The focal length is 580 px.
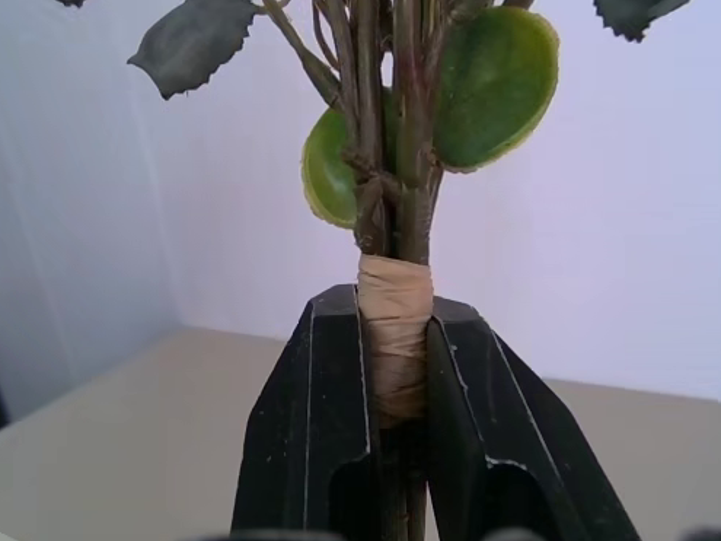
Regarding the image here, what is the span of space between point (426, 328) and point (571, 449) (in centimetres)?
2.7

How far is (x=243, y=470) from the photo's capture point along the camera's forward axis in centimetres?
6.1

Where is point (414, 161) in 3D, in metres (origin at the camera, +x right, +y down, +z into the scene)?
(0.008, -0.017, 0.089)

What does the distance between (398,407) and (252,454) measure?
27 millimetres

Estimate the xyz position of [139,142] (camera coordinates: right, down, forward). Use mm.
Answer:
(-309, -179, 783)

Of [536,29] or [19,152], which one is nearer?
[536,29]

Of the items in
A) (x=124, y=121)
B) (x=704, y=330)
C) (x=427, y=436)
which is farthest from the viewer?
(x=124, y=121)

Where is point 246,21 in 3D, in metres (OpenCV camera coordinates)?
(-0.022, -0.047, 0.106)

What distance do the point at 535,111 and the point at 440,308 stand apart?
34 millimetres

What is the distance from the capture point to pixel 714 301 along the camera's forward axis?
1.716 ft

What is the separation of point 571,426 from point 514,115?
0.156 feet

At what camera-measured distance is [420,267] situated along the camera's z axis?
88 mm

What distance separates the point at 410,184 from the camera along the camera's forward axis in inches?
3.51

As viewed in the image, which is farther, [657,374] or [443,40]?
[657,374]

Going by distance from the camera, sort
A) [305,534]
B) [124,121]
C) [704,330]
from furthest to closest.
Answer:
[124,121] → [704,330] → [305,534]

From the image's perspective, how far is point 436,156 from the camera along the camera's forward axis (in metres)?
0.091

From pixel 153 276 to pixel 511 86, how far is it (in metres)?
0.845

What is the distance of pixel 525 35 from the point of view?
0.090 metres

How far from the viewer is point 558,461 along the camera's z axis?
6.4cm

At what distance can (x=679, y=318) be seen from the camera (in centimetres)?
54.2

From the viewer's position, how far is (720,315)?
0.524 m

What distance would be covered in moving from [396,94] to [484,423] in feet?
0.170

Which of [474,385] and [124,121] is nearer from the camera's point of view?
[474,385]
